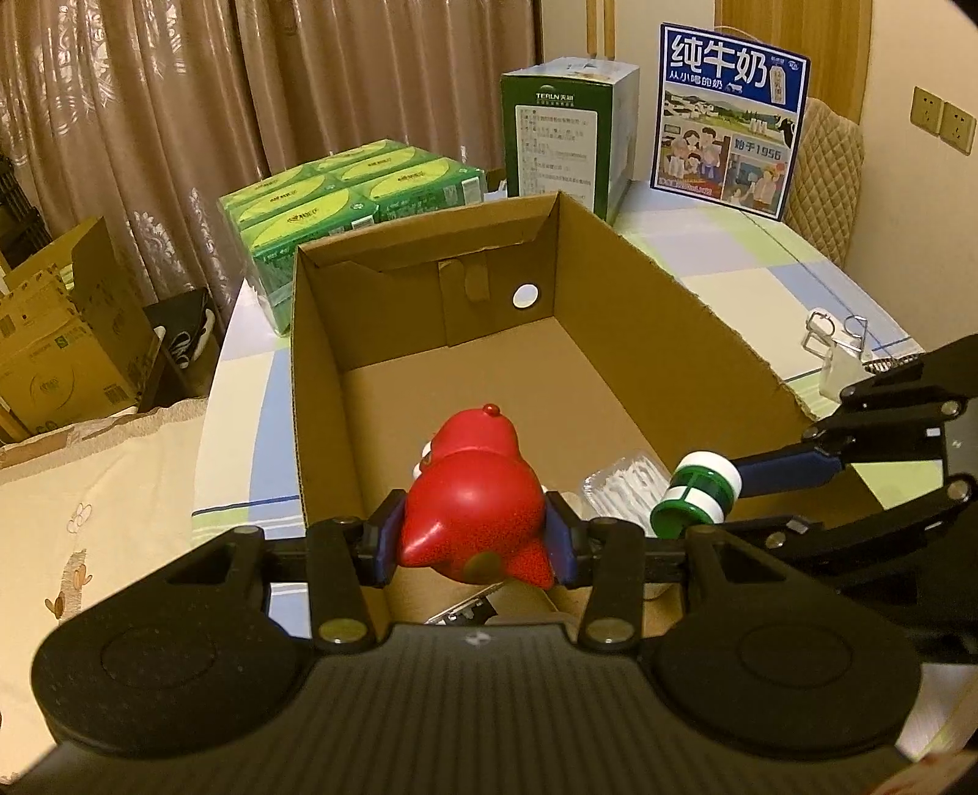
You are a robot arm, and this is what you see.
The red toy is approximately 40 millimeters in width.
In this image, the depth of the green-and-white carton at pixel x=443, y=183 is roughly 448 millimeters.
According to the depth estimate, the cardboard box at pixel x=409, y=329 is 378 millimeters from the camera.
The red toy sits 124 millimeters from the camera.
